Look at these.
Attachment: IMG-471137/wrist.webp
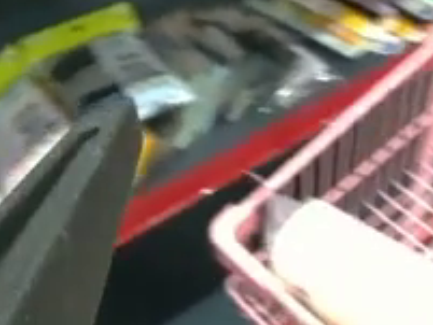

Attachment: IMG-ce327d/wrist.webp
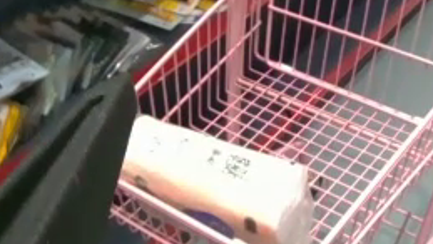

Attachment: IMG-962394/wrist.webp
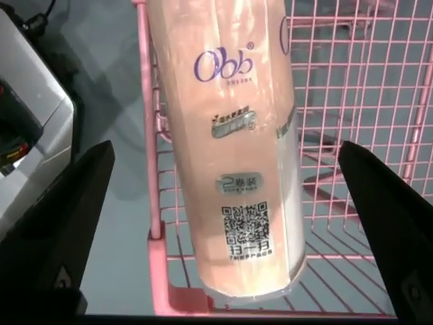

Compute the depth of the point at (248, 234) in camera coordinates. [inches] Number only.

6.9

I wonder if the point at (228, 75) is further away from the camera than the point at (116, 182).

no

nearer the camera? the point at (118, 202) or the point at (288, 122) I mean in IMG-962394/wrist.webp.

point at (288, 122)

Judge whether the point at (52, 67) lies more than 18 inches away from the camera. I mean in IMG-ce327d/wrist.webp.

yes

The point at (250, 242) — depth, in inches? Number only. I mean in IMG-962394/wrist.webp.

6.9

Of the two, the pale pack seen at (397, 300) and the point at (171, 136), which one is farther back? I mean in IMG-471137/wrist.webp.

point at (171, 136)

